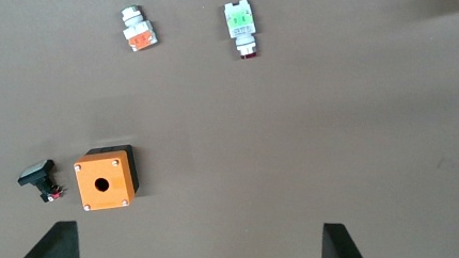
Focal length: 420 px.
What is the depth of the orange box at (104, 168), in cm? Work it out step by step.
Physical size ~ 9.1 cm
Endpoints: (101, 148), (112, 207)
Size in the image = sqrt((112 - 101)**2 + (207 - 148)**2) = 60 px
Distance from the camera = focal length * physical size / size in the image = 420 * 9.1 / 60 = 63.7 cm
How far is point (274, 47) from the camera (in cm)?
62.8
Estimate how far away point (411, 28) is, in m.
0.616
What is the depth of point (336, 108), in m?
0.643
